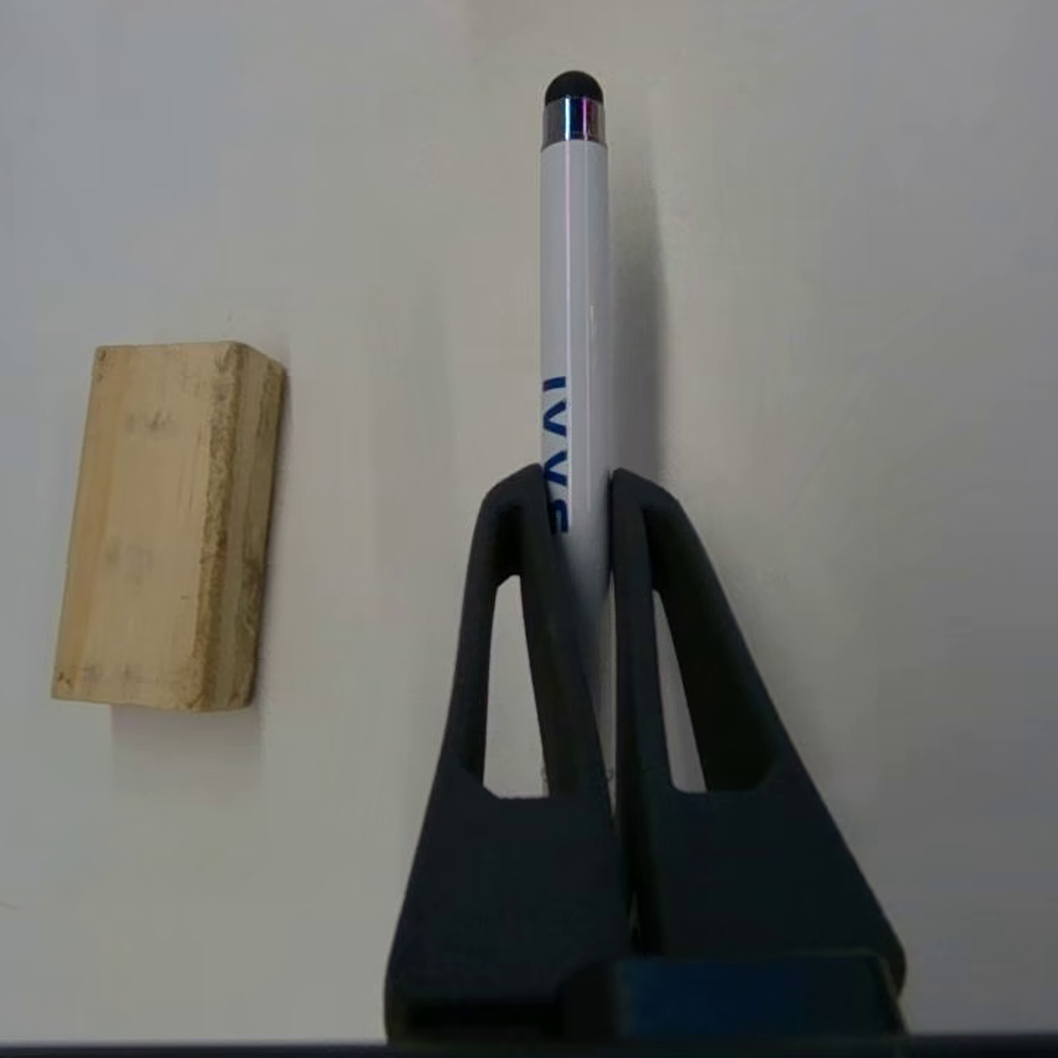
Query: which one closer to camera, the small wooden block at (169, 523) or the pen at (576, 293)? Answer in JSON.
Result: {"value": "pen"}
